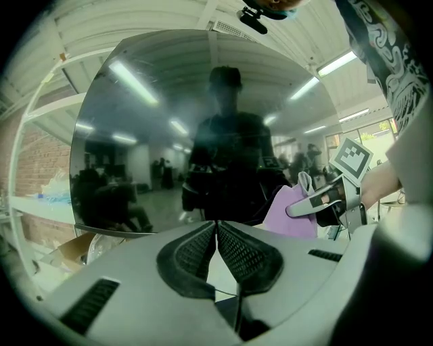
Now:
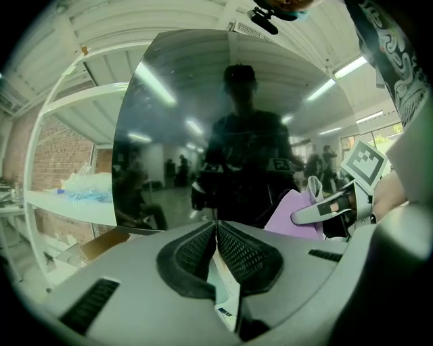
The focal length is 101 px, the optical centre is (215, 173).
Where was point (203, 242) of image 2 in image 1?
on the gripper
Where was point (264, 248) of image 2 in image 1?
on the gripper
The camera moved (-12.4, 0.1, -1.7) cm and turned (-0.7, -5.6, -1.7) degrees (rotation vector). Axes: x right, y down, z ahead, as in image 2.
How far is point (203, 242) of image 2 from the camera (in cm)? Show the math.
In image 1: it moves with the camera, so can't triangulate
Estimated depth ≈ 8.4 cm
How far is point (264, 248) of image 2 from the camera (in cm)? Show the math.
In image 1: it moves with the camera, so can't triangulate
Estimated depth ≈ 5.4 cm
